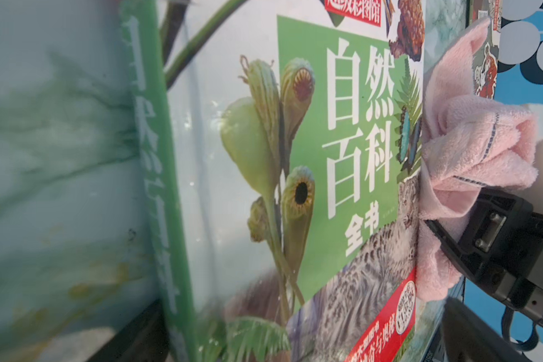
In the gripper's own frame, what is the left/right and up/down move toward the fluffy pink cloth located at <478, 135>?
right 12.2 cm / up 1.2 cm

In the gripper's own frame, what is the left/right and up/down move toward the book located at <273, 17>?
left 0.9 cm / up 8.5 cm

how far is the fluffy pink cloth located at <478, 135> in front of gripper along the direction its pointing
11.7 cm

Still short of the book located at <273, 17> after the jaws advance 9 cm straight ahead? Return a boolean.
false

